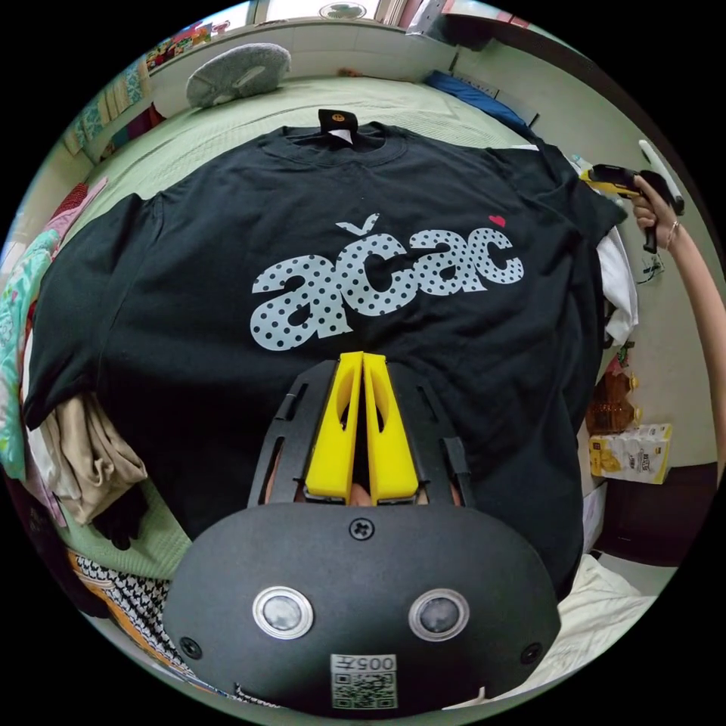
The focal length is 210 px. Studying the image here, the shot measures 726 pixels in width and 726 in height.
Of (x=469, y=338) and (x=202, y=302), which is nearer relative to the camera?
(x=202, y=302)

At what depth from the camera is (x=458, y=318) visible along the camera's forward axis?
7.73 inches

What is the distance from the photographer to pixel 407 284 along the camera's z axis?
0.640 feet

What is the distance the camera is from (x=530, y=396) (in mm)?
191

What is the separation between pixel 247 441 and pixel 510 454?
0.827 feet

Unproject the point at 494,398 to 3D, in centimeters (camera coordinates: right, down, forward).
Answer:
(12.6, 2.9, 18.5)

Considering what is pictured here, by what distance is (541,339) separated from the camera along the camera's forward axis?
0.194 m

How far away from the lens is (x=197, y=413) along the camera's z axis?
0.139m

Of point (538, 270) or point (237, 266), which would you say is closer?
point (237, 266)

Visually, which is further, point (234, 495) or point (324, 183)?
point (324, 183)

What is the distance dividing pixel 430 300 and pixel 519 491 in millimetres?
223

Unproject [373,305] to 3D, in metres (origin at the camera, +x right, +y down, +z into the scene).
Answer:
(0.006, -0.057, 0.188)

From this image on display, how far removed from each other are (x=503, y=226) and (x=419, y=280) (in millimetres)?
187

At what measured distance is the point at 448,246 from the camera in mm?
209

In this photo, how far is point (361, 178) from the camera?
0.207 meters

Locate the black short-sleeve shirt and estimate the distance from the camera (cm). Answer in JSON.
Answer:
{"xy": [364, 203], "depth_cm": 20.0}

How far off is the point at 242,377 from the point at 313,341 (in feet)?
0.217

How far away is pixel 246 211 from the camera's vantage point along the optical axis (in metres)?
0.172
